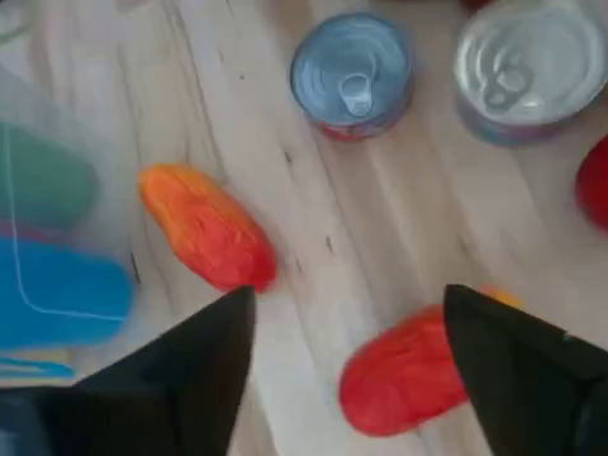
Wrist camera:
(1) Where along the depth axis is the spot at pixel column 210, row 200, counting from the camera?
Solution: I'd say 276 millimeters.
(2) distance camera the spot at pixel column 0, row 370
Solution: The camera is 214 millimeters from the spot at pixel column 0, row 370.
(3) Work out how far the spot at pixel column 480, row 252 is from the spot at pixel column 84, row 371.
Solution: Approximately 320 millimeters.
